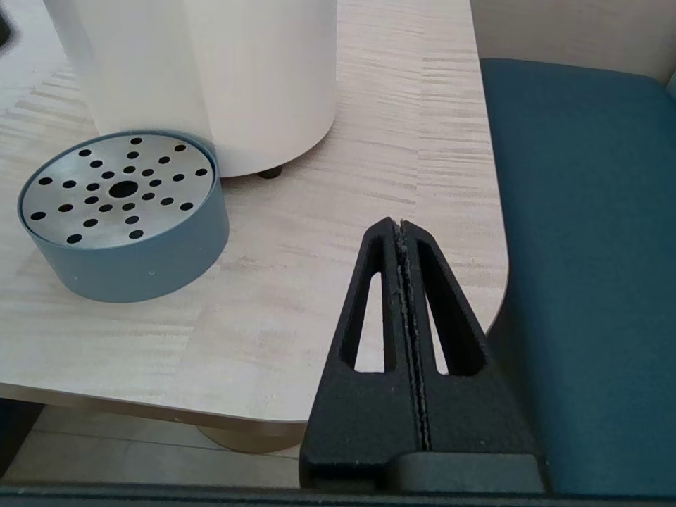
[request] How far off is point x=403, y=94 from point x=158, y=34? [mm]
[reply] 273
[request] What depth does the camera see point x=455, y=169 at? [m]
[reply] 0.389
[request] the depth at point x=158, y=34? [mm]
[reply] 277
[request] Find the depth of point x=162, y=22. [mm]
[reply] 272
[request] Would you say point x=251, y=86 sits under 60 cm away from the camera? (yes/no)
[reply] Yes.
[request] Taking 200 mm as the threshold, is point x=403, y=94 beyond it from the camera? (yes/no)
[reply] Yes.
